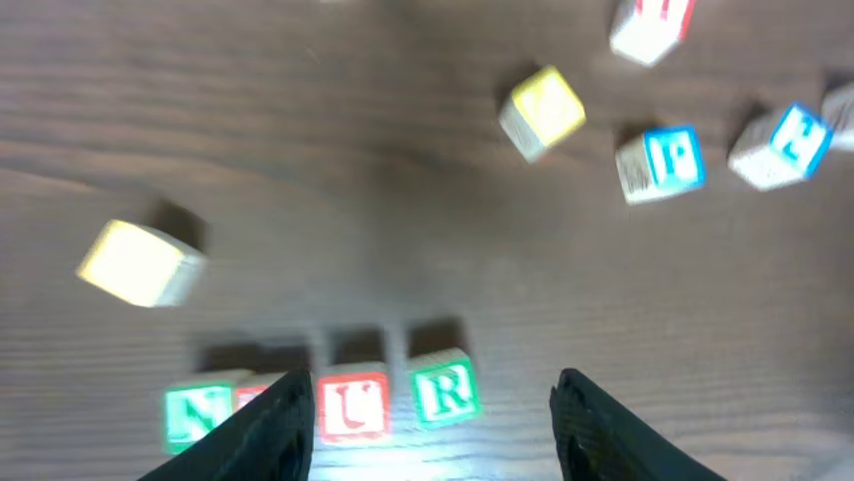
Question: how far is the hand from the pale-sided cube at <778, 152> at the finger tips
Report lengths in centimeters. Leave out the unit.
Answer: 24.8

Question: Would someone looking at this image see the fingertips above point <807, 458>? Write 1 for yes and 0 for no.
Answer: 1

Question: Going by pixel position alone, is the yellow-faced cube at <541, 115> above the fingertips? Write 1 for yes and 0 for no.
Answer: 1

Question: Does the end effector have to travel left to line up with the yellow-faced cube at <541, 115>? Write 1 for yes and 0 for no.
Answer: 0

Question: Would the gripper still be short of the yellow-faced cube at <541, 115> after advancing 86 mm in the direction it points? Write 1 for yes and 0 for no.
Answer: 1

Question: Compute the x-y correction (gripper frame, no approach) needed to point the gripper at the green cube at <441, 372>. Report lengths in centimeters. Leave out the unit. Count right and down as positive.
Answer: 0.6, 7.3

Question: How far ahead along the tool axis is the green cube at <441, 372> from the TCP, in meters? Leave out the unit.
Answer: 0.085

